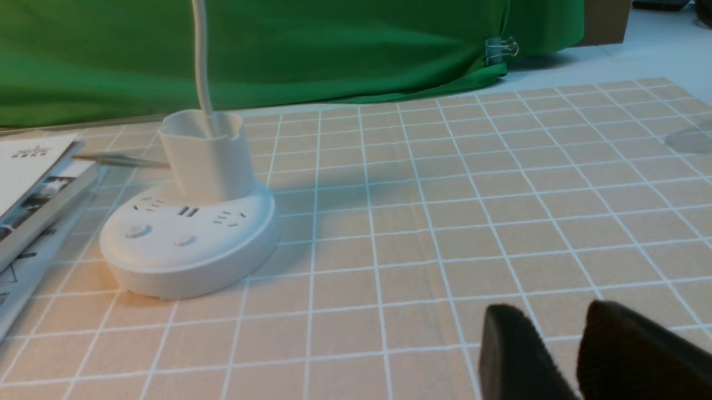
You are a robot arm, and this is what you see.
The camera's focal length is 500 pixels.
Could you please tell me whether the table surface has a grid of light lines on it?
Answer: Yes, it does.
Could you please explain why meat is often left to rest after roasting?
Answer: Resting helps the meat keep more of its juices when it is cut.
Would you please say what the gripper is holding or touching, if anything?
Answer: The gripper doesn't appear to be holding or touching anything.
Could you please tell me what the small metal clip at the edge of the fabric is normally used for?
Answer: It is normally used to hold sheets of paper or fabric together.
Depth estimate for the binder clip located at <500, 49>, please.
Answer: 63 cm
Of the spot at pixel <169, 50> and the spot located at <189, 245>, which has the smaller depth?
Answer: the spot located at <189, 245>
